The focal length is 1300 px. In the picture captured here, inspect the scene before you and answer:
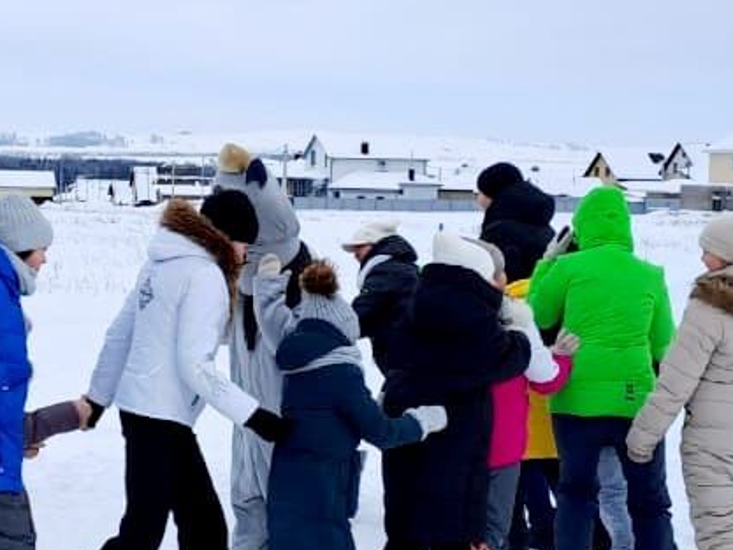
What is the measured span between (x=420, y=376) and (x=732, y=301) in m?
1.31

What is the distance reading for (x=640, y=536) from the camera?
6.20 metres

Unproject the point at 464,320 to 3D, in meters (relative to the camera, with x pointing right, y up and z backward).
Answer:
(0.38, -0.18, -5.46)

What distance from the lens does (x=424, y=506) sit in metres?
5.35

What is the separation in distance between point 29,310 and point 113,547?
40.2ft

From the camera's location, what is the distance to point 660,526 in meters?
6.22

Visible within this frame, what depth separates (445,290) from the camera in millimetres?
5495

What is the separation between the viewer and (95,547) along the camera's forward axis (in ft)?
23.3

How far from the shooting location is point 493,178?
7.67 meters

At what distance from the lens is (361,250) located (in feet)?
20.5

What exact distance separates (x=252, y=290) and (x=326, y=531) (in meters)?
1.67

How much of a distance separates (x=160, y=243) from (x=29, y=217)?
0.54 metres

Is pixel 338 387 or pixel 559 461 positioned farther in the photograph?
pixel 559 461

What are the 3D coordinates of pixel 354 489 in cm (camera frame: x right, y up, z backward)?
(-7, -96, -601)

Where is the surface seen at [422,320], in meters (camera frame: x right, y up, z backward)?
(0.21, -0.18, -5.47)

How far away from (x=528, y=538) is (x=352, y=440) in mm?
2478

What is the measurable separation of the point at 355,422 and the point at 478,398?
0.64m

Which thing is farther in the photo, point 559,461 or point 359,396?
point 559,461

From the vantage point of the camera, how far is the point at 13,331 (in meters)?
4.69

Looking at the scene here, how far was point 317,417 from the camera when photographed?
5.13m
